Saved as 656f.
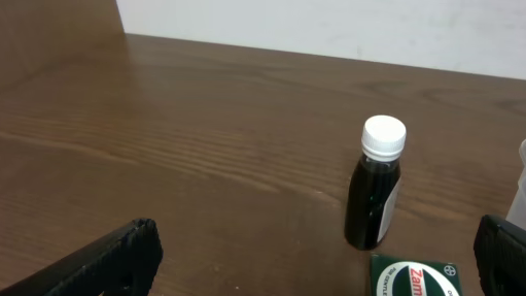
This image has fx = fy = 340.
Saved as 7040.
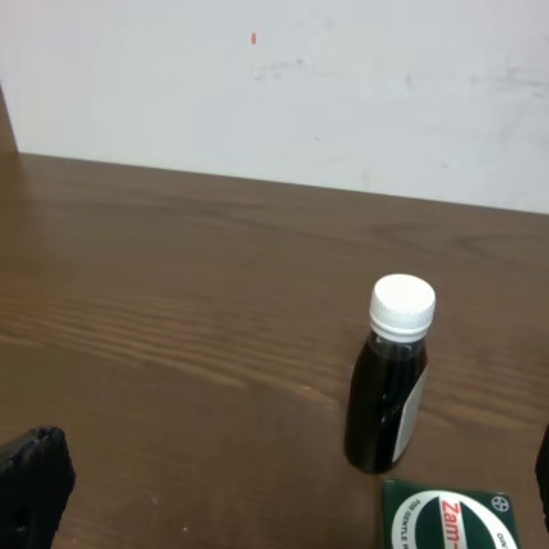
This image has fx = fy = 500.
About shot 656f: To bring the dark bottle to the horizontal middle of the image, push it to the left.
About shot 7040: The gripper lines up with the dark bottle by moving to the right.
